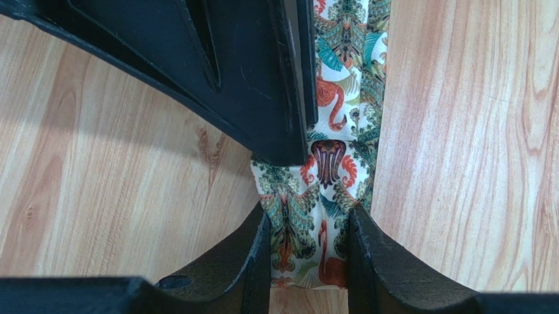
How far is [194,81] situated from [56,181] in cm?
9.1

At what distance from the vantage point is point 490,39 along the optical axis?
16.0 cm

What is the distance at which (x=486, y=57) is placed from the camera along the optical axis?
15.9 centimetres

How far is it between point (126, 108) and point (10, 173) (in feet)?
0.171

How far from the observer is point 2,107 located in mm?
171

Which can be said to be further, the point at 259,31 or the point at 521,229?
the point at 521,229

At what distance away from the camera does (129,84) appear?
0.169 metres

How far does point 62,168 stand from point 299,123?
108 millimetres

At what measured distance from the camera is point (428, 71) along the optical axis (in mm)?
160

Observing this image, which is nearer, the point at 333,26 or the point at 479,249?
the point at 333,26

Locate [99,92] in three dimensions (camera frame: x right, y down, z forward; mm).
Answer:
(-73, -27, 169)

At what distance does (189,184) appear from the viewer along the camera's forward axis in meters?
0.161

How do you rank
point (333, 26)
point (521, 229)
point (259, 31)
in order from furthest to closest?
point (521, 229) > point (333, 26) > point (259, 31)

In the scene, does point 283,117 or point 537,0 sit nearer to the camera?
point 283,117

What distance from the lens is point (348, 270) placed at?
12.5cm

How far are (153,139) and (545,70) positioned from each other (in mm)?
165

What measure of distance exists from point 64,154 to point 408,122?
0.457 feet

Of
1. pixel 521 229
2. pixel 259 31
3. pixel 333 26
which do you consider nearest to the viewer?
pixel 259 31

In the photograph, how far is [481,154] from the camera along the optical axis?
0.154m

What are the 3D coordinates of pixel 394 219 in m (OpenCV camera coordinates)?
(0.045, 0.025, 0.152)

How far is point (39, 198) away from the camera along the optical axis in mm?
164

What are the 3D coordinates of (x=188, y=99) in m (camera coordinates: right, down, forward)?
(-0.025, -0.016, 0.112)

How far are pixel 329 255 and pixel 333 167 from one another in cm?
2.9
